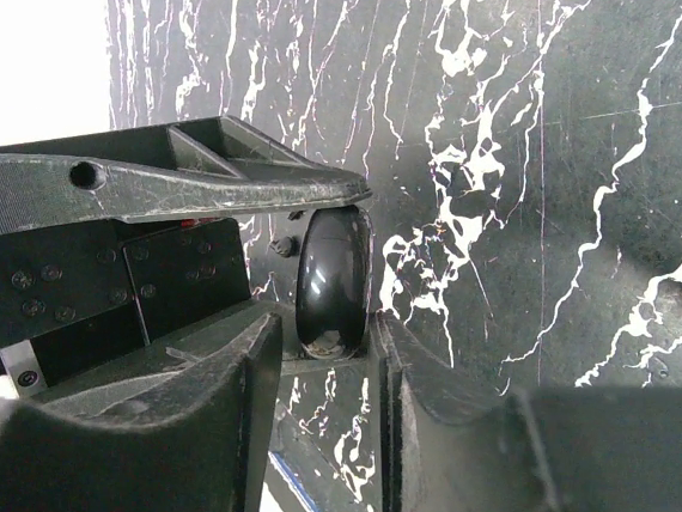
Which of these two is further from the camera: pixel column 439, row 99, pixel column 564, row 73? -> pixel column 439, row 99
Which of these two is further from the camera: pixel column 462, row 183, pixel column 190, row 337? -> pixel column 462, row 183
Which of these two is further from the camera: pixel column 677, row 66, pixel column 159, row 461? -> pixel column 677, row 66
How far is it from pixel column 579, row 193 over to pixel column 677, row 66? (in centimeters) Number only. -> 5.4
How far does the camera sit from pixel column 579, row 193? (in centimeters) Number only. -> 19.4
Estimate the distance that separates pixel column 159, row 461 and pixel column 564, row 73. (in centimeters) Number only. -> 20.3
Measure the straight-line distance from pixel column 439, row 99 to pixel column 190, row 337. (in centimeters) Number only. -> 16.6
